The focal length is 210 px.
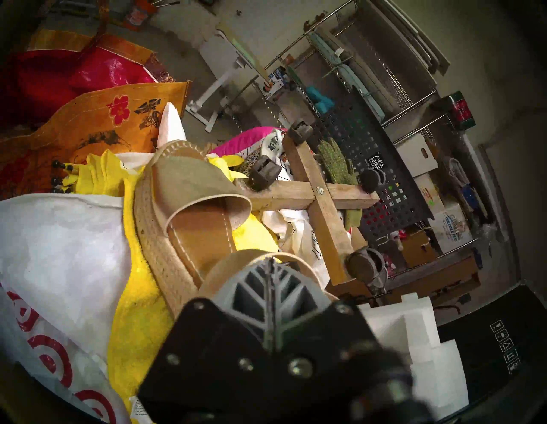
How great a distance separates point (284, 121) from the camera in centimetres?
250.2

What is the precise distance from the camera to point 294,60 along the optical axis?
220.2 cm

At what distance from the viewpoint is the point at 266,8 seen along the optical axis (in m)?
2.35

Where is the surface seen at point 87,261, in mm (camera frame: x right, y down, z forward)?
(-139, 41, 137)

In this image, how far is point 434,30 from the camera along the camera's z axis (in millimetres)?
1599

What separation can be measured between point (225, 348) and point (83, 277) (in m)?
0.15

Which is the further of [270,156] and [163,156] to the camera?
[270,156]

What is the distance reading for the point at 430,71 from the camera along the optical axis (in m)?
1.59

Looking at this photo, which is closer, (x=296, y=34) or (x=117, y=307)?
(x=117, y=307)

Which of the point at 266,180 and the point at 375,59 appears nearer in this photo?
the point at 266,180

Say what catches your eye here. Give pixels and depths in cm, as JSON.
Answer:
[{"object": "shoe", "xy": [180, 204], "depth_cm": 15.0}]

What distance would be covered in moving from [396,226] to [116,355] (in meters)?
0.77

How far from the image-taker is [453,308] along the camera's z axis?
203.8 cm

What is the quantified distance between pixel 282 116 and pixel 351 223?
232.3cm

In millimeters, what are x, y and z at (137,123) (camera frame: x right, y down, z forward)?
(-185, -116, 267)

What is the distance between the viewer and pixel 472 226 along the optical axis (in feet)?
5.41

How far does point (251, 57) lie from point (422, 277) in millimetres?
3036

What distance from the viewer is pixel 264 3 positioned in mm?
2352
